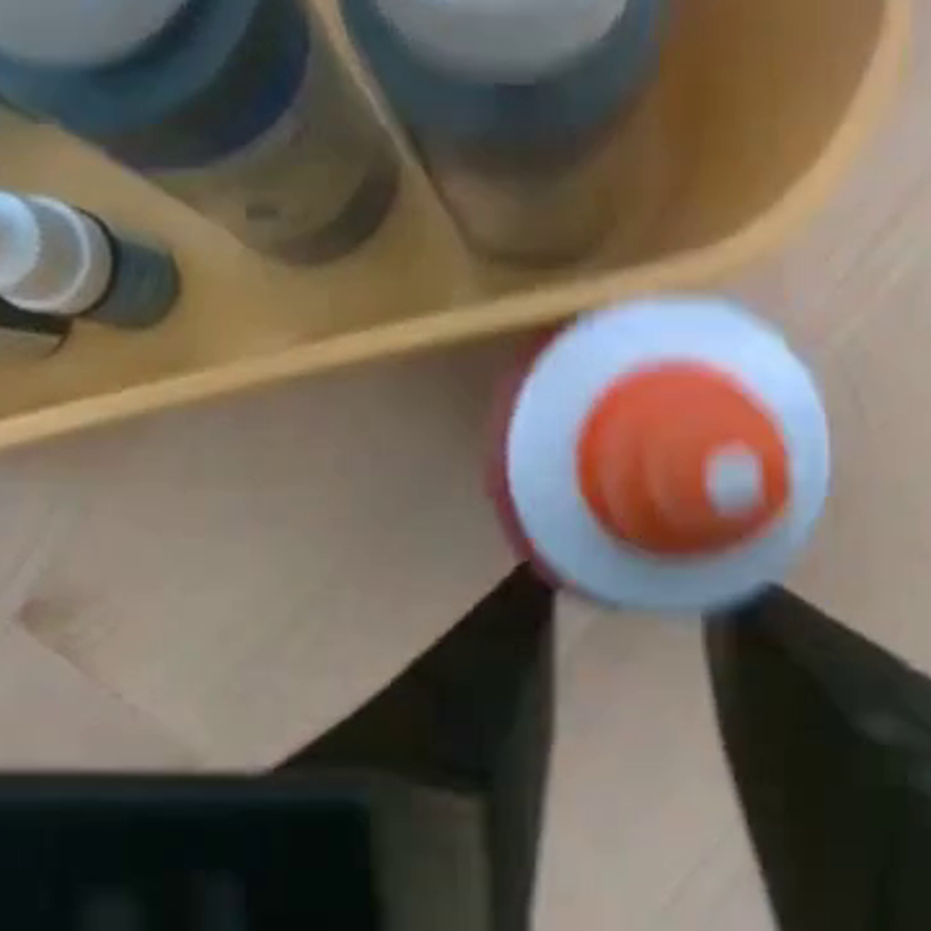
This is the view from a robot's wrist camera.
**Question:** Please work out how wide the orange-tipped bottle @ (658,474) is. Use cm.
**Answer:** The orange-tipped bottle @ (658,474) is approximately 2.4 cm in width.

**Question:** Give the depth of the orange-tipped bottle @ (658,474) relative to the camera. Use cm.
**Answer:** In camera coordinates, the orange-tipped bottle @ (658,474) has a depth of 5.8 cm.

